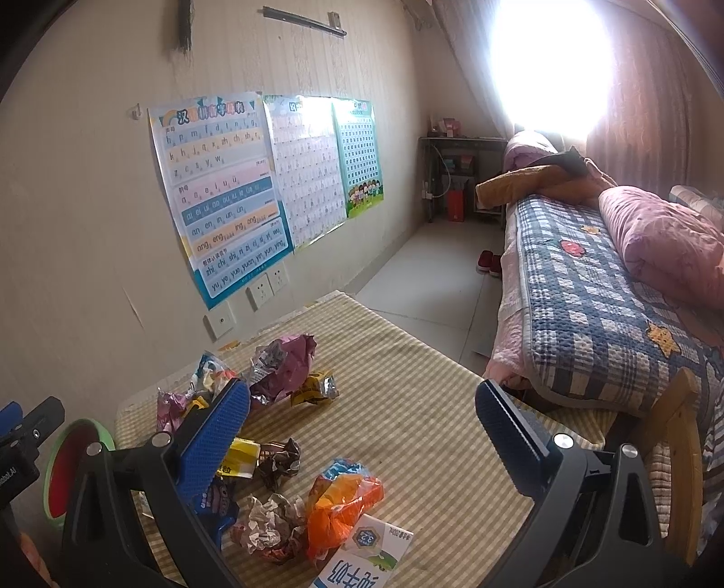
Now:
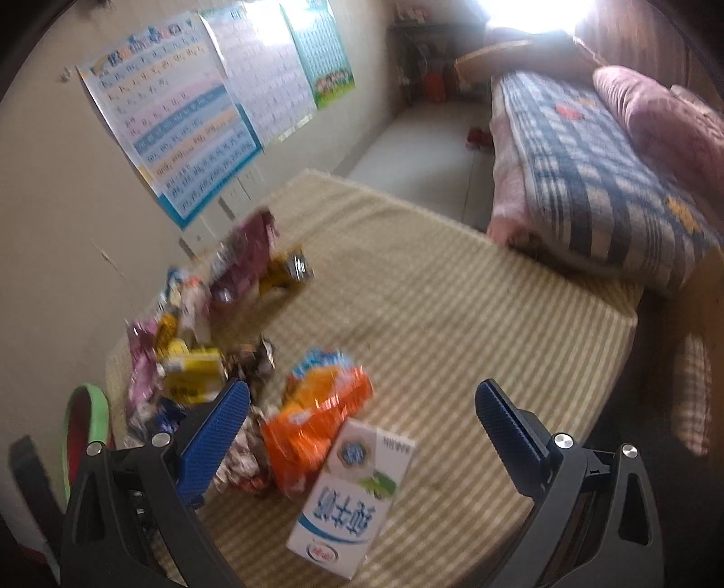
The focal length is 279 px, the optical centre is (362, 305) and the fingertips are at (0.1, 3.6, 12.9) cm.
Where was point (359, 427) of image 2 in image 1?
[373, 520]
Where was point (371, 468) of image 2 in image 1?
[378, 549]
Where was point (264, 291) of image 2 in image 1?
[296, 403]
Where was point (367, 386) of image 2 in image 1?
[380, 491]
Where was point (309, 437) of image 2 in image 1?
[339, 522]
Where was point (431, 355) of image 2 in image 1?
[429, 473]
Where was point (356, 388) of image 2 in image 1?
[373, 491]
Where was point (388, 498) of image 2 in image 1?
[390, 570]
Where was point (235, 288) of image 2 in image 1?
[271, 394]
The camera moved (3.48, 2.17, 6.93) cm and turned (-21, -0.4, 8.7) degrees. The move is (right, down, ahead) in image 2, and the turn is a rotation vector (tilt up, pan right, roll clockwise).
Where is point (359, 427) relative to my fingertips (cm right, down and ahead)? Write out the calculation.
Same point in image 1: (373, 520)
Lens distortion: too large to triangulate
Depth by eye ≈ 17.4 cm
Right of the camera ≈ -0.2 cm
Down from the camera ≈ 8.2 cm
From the fingertips = (right, down, depth) - fingertips = (-0.2, 8.2, 17.4) - (0.1, 3.6, 12.9) = (-0.3, 4.6, 4.5) cm
Between the fingers? no
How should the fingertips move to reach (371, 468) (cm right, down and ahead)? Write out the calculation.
Same point in image 1: (378, 549)
Lens distortion: too large to triangulate
Depth by eye ≈ 15.7 cm
Right of the camera ≈ 0.6 cm
Down from the camera ≈ 10.5 cm
From the fingertips = (right, down, depth) - fingertips = (0.6, 10.5, 15.7) - (0.1, 3.6, 12.9) = (0.5, 6.9, 2.8) cm
Between the fingers? no
